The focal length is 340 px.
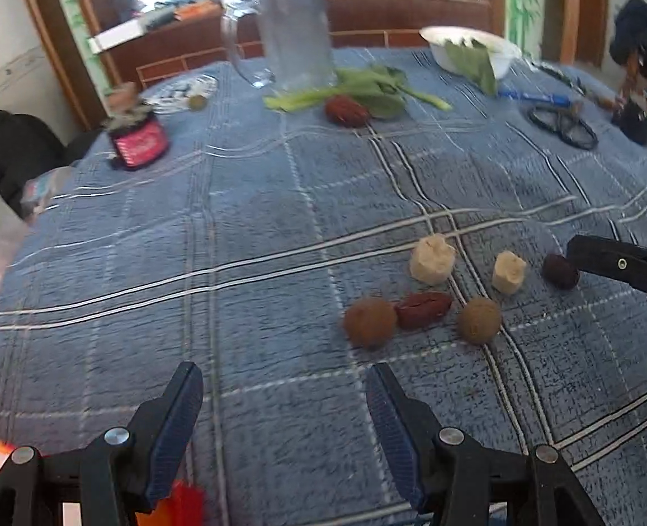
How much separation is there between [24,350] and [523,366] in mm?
318

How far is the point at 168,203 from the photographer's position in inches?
10.35

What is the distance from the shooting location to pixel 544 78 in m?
0.411

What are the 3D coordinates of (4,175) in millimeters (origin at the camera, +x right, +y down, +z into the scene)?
(-959, -288, 690)

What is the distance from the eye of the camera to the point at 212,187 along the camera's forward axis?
0.879 feet

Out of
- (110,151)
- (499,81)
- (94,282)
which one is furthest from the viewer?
(499,81)

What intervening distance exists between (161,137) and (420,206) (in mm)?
269

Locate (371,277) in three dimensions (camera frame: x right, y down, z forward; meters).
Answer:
(0.027, 0.008, 0.196)

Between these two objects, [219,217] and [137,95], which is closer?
[219,217]

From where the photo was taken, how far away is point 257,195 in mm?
253

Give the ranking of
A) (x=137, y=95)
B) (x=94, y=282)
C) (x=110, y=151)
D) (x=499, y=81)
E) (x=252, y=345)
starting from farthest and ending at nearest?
(x=499, y=81)
(x=110, y=151)
(x=137, y=95)
(x=94, y=282)
(x=252, y=345)

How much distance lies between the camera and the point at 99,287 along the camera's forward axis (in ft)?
0.685

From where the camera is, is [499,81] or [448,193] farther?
[499,81]

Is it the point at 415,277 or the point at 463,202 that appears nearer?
the point at 415,277

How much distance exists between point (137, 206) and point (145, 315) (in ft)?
0.406

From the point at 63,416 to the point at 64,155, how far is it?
3.864ft

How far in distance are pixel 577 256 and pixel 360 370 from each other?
0.436ft

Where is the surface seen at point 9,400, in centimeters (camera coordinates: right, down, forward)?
(-21.0, 9.2, 14.6)

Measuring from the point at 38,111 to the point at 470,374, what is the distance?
5.226ft

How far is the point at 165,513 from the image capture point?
0.311 feet

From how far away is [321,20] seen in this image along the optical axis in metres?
0.313

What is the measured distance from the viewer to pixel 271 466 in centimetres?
13.1

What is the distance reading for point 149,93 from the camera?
0.473m
